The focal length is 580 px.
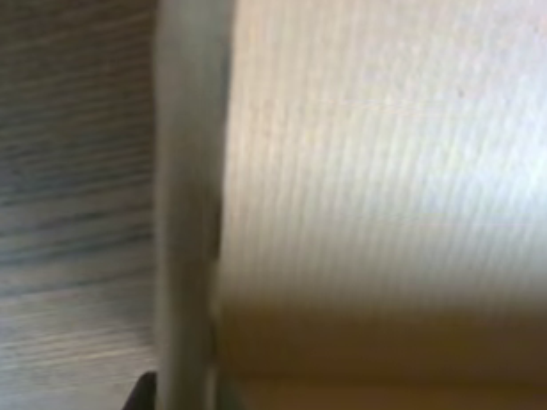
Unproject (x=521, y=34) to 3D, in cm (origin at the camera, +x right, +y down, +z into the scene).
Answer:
(5.5, -3.8, 13.7)

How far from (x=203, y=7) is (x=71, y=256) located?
0.248ft

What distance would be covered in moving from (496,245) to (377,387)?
57 millimetres

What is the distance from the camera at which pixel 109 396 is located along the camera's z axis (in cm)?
17.9

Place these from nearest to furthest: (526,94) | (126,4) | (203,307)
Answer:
(126,4) < (526,94) < (203,307)

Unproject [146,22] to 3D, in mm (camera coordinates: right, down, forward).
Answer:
(-29, -41, 126)

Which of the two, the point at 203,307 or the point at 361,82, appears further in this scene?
the point at 203,307

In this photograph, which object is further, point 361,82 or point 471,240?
point 471,240

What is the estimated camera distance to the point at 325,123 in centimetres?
14.2

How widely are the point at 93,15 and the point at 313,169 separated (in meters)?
0.07

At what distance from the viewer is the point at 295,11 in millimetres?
128

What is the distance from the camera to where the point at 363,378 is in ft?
0.60

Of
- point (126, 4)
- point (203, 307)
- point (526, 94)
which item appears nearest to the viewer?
point (126, 4)

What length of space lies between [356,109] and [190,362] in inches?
3.52

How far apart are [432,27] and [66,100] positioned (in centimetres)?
8.6

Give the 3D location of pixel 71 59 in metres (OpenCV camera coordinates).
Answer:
(-0.047, -0.034, 0.128)

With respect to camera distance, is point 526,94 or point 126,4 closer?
point 126,4

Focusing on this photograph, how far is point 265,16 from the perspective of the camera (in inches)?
5.04

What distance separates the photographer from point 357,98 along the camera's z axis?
14.0cm

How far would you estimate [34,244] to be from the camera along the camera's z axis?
150mm

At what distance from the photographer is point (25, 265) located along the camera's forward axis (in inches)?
6.01

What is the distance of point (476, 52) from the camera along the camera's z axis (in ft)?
0.45

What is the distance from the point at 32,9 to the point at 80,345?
9.8 centimetres
